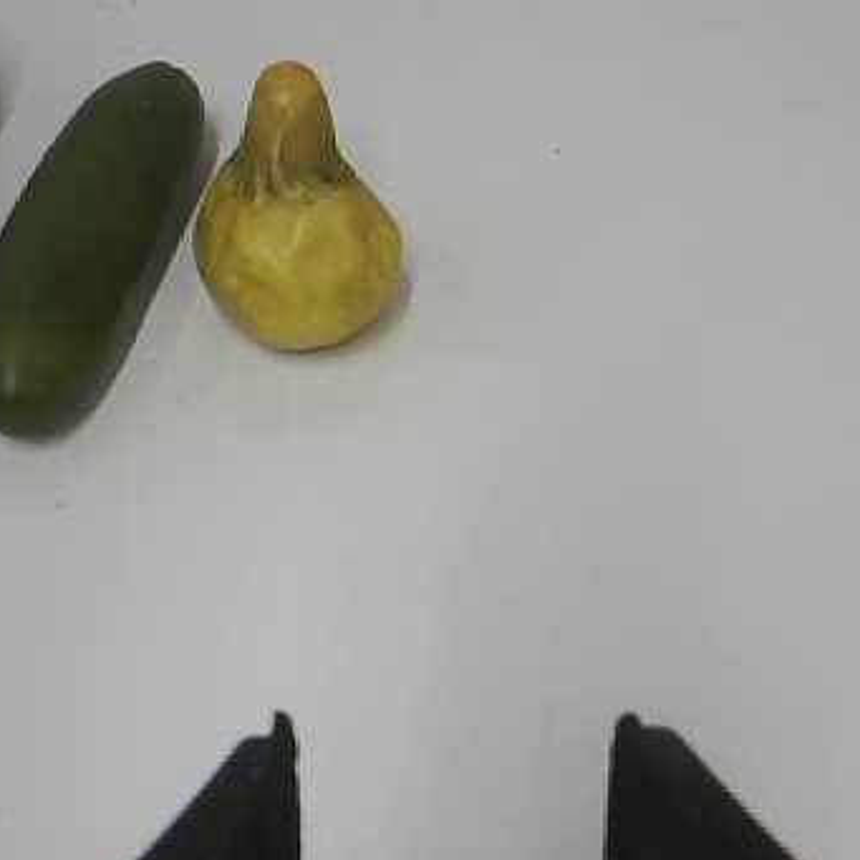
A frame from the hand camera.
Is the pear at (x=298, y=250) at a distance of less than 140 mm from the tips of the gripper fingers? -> No
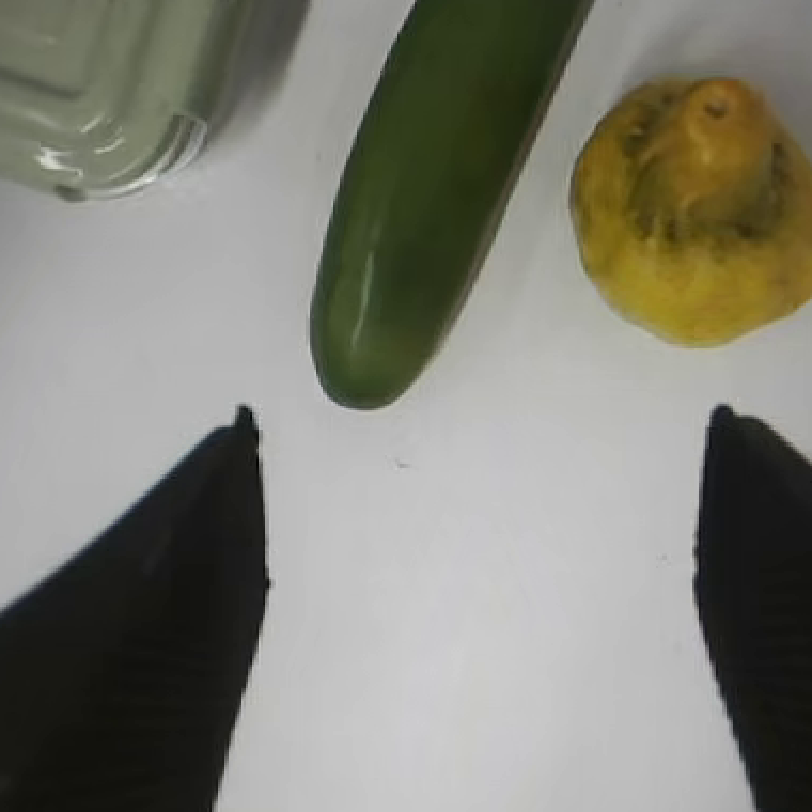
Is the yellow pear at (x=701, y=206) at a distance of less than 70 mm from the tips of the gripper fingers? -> No
